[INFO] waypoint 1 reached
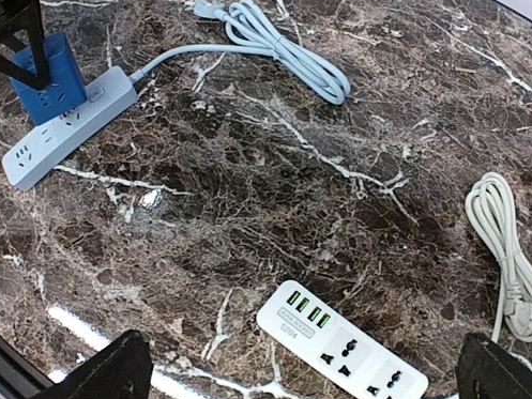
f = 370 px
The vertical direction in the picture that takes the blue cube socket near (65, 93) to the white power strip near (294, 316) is down.
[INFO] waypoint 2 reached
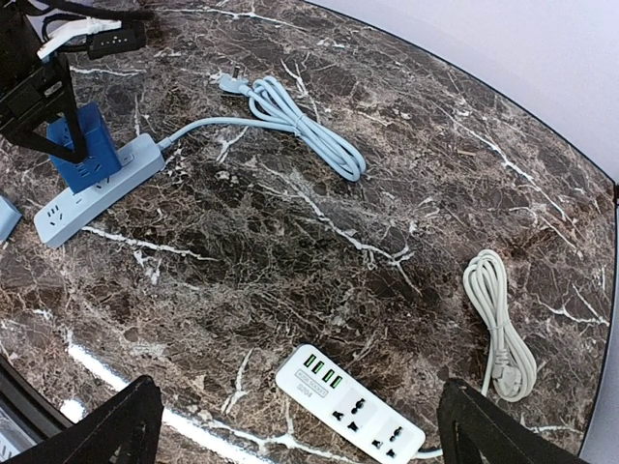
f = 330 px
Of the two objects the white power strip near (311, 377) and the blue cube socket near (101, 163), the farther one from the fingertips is the blue cube socket.
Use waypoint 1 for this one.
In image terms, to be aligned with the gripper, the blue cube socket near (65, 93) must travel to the right.
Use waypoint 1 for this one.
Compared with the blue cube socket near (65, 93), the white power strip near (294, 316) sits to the right in the photo.
